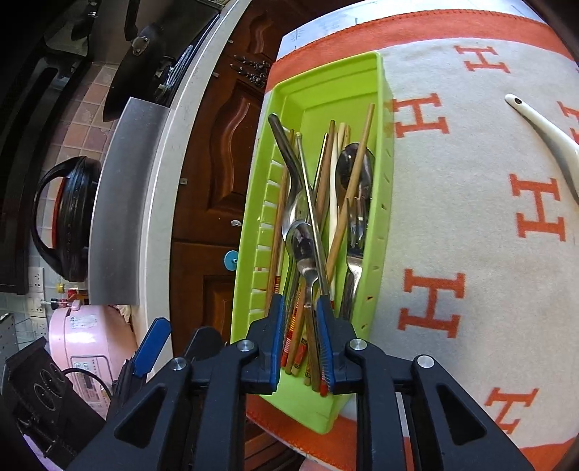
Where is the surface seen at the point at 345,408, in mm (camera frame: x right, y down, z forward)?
(41, 146, 161)

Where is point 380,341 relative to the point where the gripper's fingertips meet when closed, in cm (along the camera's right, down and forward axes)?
(6.1, 3.5, 2.3)

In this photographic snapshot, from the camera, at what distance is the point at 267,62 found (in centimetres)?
41.5

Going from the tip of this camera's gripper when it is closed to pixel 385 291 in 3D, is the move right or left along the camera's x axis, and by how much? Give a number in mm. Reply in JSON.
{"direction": "right", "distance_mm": 63}

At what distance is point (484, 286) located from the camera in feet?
0.356

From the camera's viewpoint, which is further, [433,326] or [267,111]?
[267,111]

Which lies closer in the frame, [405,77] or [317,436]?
[405,77]

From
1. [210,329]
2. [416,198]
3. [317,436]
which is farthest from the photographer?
[317,436]

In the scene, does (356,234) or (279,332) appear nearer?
(279,332)

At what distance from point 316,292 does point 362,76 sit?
7.57 inches

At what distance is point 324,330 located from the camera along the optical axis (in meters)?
0.093

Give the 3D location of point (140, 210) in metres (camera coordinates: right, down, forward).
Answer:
(-0.255, -0.060, 0.286)

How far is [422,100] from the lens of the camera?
13.7cm

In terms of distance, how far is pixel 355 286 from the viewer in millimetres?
161

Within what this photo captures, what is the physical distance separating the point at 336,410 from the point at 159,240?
292 millimetres

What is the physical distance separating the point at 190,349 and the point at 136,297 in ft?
0.907

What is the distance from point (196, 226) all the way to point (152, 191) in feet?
0.317

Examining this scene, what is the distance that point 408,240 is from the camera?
0.147 m

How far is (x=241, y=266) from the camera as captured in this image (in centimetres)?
19.1

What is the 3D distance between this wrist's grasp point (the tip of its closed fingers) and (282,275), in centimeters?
8.9

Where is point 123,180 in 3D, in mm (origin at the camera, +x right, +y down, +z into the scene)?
(-277, -107, 257)

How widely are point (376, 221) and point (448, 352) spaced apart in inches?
4.25

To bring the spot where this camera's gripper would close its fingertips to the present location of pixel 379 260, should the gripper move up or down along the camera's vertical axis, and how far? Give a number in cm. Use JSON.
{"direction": "up", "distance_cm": 2.8}

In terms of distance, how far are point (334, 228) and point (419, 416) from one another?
0.141 meters

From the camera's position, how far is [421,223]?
141 millimetres

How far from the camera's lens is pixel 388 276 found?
0.508 ft

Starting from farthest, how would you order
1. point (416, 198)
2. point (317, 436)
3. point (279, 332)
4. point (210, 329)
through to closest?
point (317, 436), point (416, 198), point (210, 329), point (279, 332)
